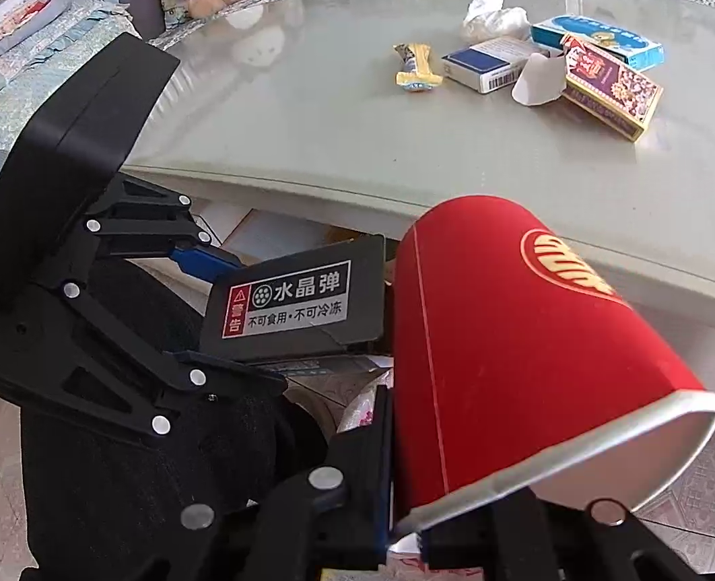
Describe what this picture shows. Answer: A black gripper holds a tilted red paper cup near the edge of a pale glossy table with several small boxes and a yellow wrapped item on it, while a black box with a Chinese warning label sits behind the gripper's fingers.
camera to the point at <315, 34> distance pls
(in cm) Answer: Approximately 54.8 centimetres.
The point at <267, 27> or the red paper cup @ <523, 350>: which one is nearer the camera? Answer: The red paper cup @ <523, 350>.
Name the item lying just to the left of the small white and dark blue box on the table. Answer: A yellow wrapped item
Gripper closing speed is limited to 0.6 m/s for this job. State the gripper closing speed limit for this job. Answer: 0.6 m/s
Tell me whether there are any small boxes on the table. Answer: Yes, there are.
